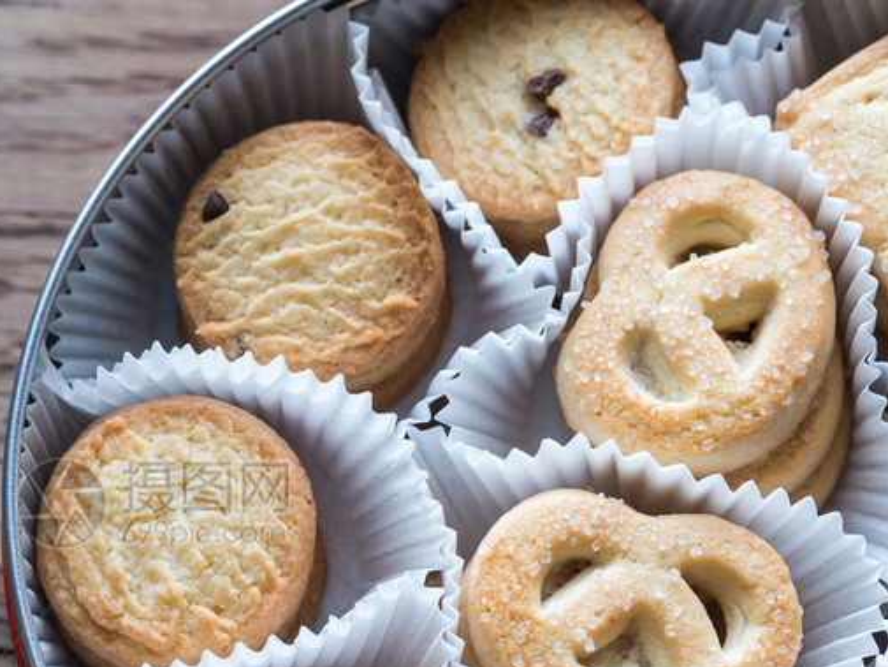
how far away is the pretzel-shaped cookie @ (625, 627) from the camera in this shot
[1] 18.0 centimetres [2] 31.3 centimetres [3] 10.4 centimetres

[2] 31.3 centimetres

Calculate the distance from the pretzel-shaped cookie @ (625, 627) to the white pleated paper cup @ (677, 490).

2.2 centimetres.

